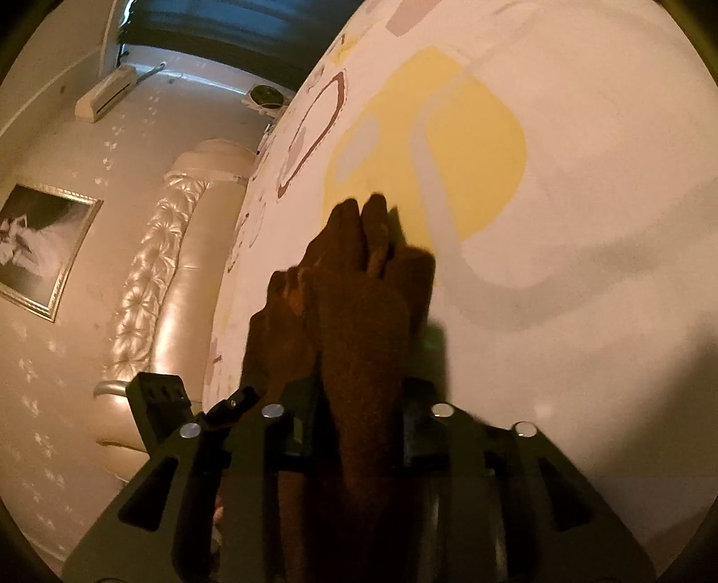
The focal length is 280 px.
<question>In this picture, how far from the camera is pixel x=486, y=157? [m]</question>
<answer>~0.089 metres</answer>
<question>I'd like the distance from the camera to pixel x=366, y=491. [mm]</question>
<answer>~72 millimetres</answer>
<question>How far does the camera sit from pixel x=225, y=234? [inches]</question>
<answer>~49.1 inches</answer>
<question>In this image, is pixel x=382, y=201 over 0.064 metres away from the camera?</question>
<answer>yes</answer>
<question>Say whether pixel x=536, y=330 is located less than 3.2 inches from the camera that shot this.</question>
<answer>yes</answer>
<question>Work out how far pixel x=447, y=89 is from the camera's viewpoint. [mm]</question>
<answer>~116 millimetres</answer>
